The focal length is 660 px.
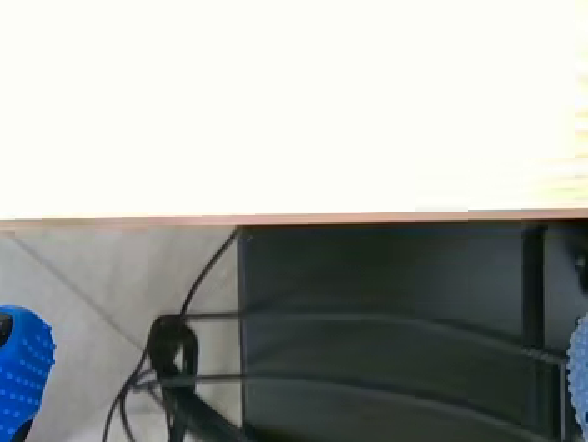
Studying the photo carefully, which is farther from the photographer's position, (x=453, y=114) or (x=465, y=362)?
(x=465, y=362)

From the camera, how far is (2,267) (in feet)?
2.598

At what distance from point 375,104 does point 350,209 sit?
1.8 centimetres

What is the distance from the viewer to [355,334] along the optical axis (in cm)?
34.1

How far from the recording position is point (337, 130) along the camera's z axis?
110 millimetres

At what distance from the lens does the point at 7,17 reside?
0.339ft

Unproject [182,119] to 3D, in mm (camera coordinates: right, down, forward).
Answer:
(-18, -16, 106)

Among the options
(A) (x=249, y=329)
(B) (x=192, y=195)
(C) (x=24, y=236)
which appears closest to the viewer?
(B) (x=192, y=195)

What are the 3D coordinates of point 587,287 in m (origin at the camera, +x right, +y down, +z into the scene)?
(0.156, 0.036, 0.353)

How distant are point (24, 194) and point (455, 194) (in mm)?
70

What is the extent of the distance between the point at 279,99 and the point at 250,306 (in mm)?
235

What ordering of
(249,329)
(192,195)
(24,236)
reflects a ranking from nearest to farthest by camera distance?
1. (192,195)
2. (249,329)
3. (24,236)

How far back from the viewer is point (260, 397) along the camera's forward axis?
0.331m

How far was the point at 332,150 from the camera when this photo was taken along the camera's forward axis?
0.109m

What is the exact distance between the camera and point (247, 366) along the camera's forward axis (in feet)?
1.090

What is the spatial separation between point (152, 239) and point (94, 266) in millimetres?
80

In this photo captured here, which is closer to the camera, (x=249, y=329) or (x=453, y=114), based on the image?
(x=453, y=114)

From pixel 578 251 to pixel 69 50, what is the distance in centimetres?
31.5

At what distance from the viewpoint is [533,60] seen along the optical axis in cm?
11.6

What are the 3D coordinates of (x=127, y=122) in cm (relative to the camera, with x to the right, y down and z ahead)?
(-2.6, -1.5, 10.4)

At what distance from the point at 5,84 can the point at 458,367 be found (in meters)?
0.296

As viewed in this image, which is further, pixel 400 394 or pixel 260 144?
pixel 400 394

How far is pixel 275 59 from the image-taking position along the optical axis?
0.358 ft
